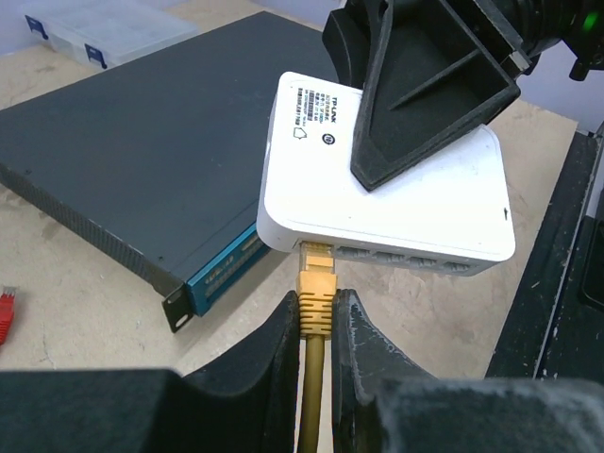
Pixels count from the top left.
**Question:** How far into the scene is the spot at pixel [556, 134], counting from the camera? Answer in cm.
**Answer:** 53.8 centimeters.

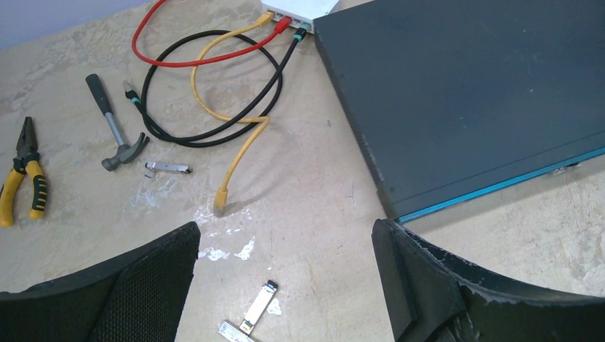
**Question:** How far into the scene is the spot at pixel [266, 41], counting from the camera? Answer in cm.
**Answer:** 44.8 centimeters.

